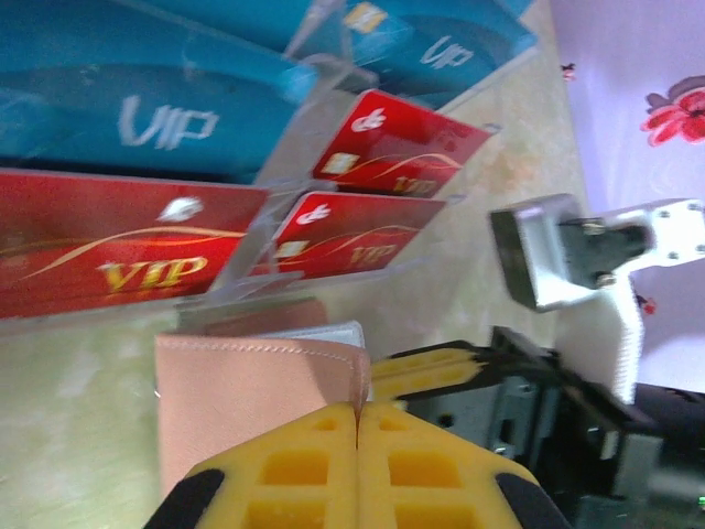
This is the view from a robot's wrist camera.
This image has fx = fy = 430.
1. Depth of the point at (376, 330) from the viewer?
Around 22.0 cm
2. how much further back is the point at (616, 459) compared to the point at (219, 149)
Around 2.3 cm
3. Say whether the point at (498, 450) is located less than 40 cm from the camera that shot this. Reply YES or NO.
YES
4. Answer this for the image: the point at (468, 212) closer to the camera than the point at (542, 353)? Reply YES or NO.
NO
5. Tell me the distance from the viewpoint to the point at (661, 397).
Around 16.5 cm
